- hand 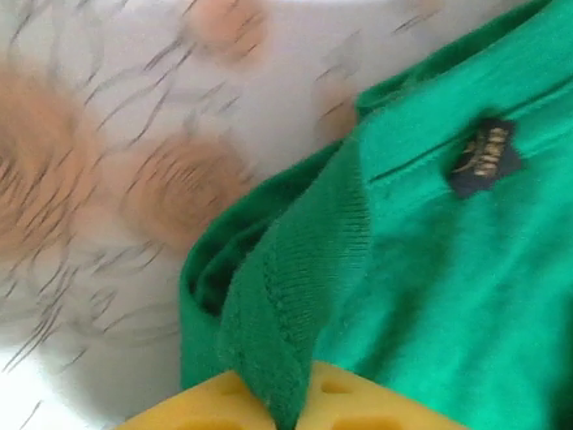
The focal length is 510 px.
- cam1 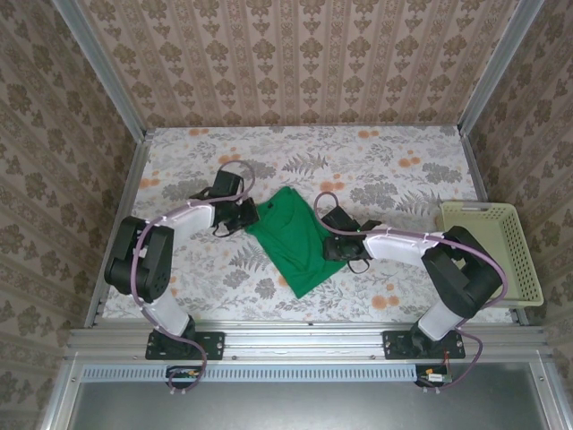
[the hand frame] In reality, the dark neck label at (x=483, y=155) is 0.013 meters wide.
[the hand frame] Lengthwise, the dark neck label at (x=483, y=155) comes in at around 0.020 meters.
